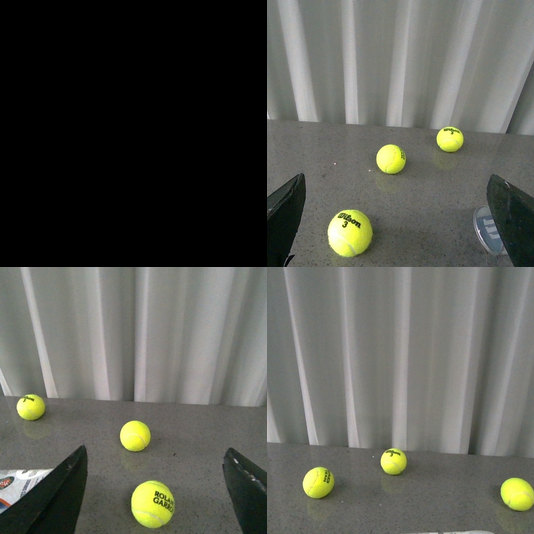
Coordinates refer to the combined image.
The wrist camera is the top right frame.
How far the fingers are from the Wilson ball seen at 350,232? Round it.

10 in

